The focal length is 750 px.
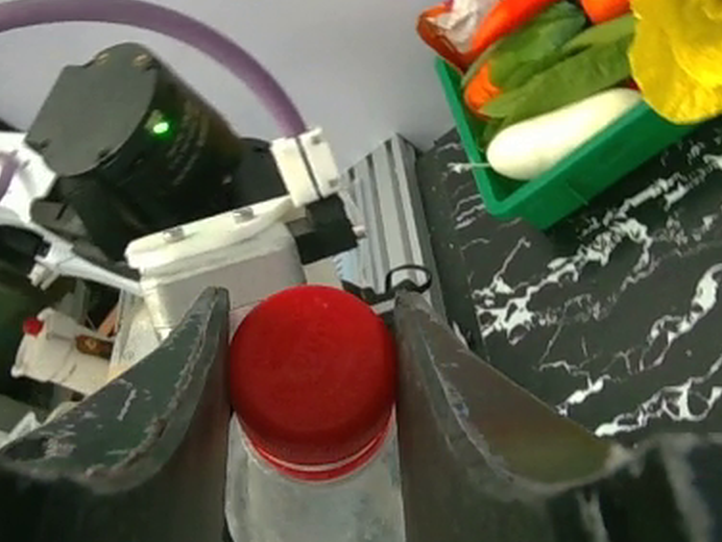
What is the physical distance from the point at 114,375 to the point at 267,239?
0.796 m

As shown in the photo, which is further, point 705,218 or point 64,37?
point 64,37

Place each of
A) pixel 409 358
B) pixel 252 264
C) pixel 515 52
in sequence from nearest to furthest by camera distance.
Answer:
pixel 409 358, pixel 252 264, pixel 515 52

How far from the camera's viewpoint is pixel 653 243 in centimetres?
56.7

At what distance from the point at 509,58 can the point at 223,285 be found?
0.524 meters

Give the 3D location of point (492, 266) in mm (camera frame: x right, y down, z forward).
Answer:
(116, -5, 673)

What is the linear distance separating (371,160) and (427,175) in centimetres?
9.9

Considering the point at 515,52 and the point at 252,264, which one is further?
the point at 515,52

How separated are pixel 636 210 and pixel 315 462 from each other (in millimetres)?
515

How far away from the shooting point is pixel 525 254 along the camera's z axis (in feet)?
2.140

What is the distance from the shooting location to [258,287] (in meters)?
0.194

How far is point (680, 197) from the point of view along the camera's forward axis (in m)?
0.566

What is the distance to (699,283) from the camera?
1.731 ft

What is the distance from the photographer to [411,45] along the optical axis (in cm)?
77.6

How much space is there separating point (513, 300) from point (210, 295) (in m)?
0.526

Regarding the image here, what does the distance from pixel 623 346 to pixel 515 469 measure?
1.690ft

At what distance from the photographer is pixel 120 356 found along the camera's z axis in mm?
935

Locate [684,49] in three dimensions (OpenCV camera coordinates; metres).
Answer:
(0.213, -0.146, 0.492)

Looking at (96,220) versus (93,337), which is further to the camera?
(93,337)

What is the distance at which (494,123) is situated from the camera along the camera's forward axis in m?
0.654

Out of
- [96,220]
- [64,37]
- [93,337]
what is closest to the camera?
[96,220]

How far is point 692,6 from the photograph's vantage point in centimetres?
46.6

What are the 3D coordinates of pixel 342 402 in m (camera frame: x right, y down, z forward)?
(-0.003, 0.022, 0.127)
